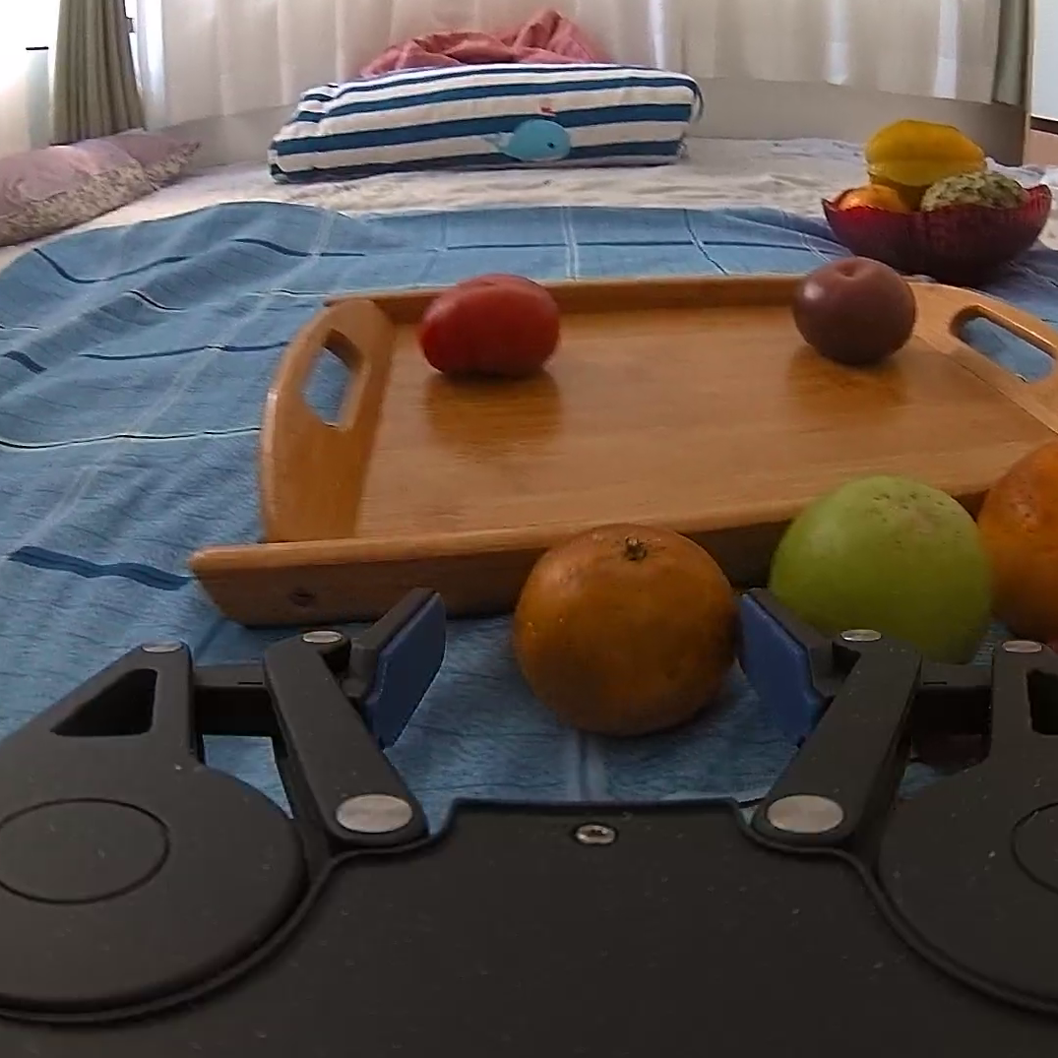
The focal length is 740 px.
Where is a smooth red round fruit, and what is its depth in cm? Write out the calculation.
Pixel: (490, 326)
Edge pixels: (419, 324), (560, 327)
Span in the image = sqrt((560 - 419)^2 + (327 - 324)^2) = 141 px
Actual span: about 6.4 cm
Distance = focal length * actual span / span in the image = 740 * 6.4 / 141 = 33.6 cm
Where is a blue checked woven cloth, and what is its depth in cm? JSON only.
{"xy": [57, 395], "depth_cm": 32.4}
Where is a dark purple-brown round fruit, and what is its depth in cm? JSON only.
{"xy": [856, 311], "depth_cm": 34.3}
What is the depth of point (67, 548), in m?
0.21
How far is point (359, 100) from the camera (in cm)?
110.5
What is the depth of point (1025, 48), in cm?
142.4
